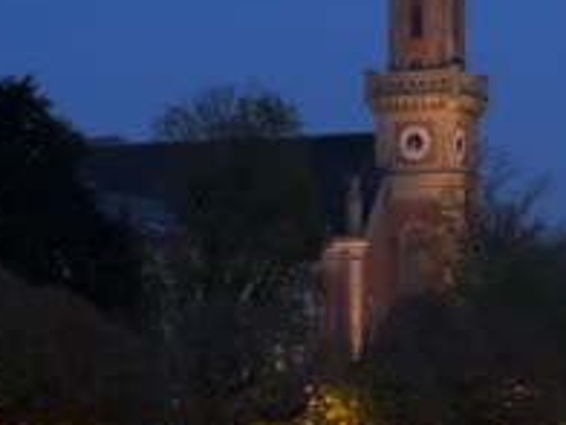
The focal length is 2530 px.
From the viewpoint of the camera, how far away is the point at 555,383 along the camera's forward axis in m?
77.8

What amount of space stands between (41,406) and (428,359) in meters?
21.4

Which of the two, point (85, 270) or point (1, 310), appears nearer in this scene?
point (1, 310)

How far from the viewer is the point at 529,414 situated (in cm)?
7585

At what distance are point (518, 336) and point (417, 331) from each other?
4.58 m

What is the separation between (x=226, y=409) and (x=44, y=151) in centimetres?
1323

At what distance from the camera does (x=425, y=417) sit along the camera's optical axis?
72.3 metres

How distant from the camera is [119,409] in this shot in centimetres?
5597

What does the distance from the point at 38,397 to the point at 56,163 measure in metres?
19.2

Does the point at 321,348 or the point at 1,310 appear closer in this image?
the point at 1,310

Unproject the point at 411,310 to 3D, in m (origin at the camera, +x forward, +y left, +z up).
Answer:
(76.46, -3.88, -2.97)

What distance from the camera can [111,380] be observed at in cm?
5584

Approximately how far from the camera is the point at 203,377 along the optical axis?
205 feet

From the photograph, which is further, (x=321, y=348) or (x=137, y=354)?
(x=321, y=348)

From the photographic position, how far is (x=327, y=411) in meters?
72.3

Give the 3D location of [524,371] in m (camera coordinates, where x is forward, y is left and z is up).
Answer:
(76.22, -7.27, -4.79)

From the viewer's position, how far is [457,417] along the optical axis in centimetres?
7470

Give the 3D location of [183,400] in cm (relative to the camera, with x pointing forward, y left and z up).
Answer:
(6211, 244, -460)

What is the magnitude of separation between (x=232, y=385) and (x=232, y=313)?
2448 mm

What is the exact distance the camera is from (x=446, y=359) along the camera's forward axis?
73890 mm

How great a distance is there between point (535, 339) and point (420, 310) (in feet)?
15.4
